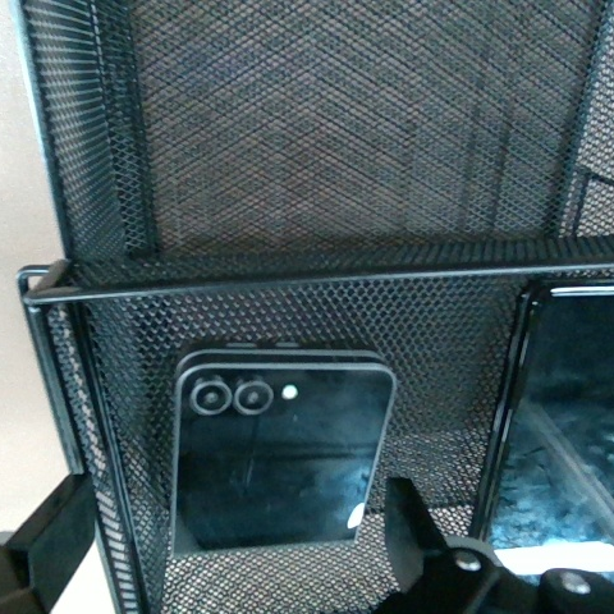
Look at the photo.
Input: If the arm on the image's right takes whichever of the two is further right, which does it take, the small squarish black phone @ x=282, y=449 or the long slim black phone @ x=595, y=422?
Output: the long slim black phone
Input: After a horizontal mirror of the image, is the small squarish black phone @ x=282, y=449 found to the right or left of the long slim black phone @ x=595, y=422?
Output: right
